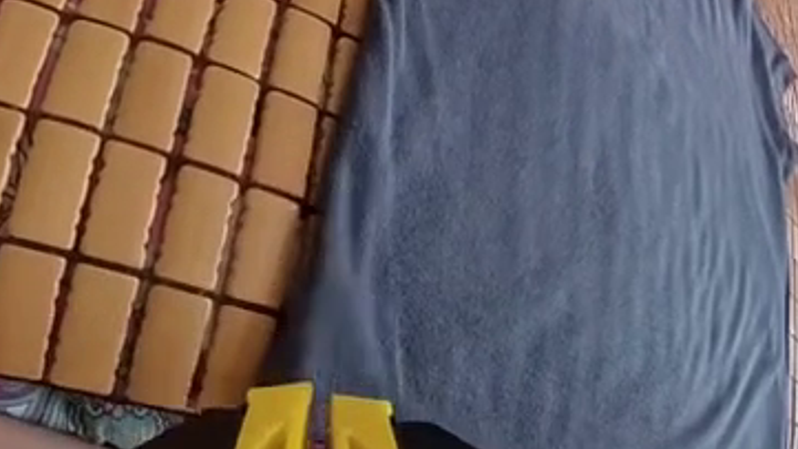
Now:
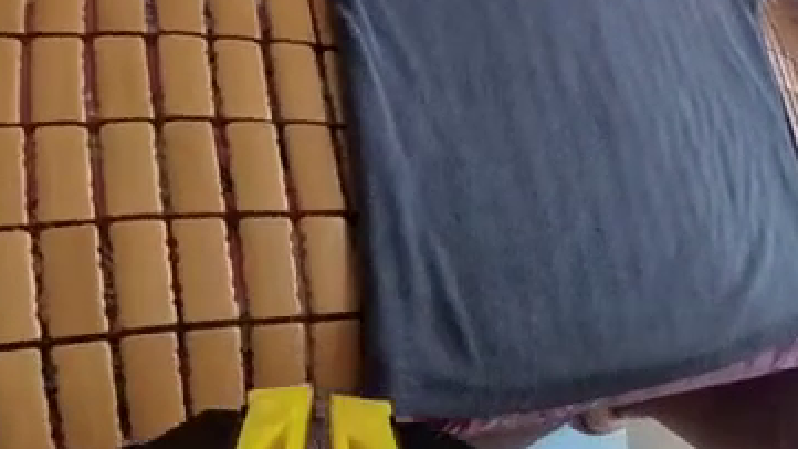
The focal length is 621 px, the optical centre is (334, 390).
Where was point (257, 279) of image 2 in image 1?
[178, 235]
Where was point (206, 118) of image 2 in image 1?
[189, 52]
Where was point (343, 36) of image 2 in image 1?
[371, 27]
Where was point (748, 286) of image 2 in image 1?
[702, 431]
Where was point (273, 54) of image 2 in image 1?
[286, 17]
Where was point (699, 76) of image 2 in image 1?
[715, 213]
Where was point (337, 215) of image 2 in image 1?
[291, 200]
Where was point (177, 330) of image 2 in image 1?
[69, 258]
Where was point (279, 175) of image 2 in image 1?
[244, 137]
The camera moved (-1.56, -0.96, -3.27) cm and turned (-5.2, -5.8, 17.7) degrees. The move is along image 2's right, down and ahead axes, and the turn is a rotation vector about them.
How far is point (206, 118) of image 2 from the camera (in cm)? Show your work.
In image 1: (189, 52)
Lens distortion: too large to triangulate
Depth ~ 20.4 cm
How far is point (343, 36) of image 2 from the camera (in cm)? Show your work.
In image 1: (371, 27)
Lens distortion: too large to triangulate
Depth ~ 22.7 cm
